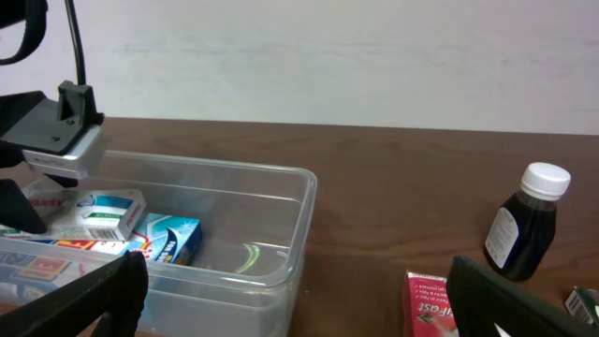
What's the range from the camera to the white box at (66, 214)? 28 cm.
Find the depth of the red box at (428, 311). 23 cm.
